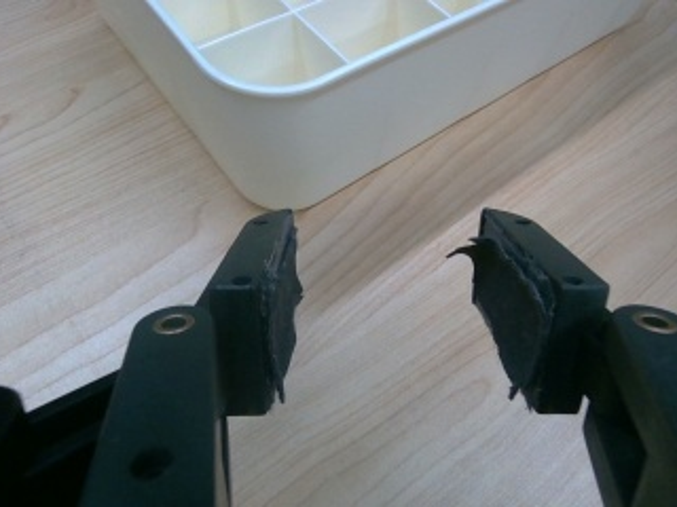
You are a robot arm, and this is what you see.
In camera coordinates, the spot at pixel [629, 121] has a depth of 24.6 cm.
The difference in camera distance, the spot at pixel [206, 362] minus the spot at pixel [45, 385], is -10.0 cm.
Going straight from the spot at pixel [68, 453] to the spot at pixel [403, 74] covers 14.6 cm.
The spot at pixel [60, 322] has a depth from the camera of 17.7 cm.
